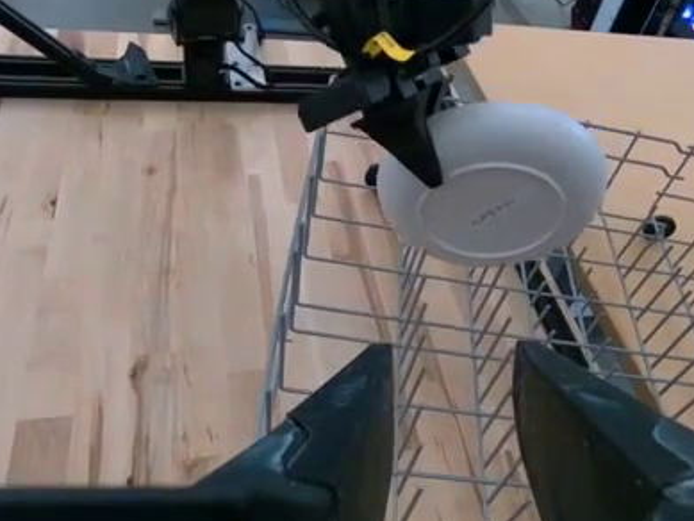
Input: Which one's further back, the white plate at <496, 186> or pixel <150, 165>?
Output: pixel <150, 165>
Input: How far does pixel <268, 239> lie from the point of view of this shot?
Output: 70.4 centimetres
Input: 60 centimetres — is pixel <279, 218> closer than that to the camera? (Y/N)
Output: N
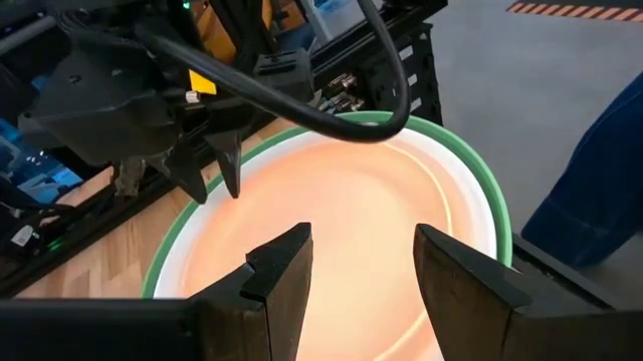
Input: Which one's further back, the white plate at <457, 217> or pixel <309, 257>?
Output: the white plate at <457, 217>
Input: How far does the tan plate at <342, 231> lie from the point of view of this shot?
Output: 24.7 centimetres
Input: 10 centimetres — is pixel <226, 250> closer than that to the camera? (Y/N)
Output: N
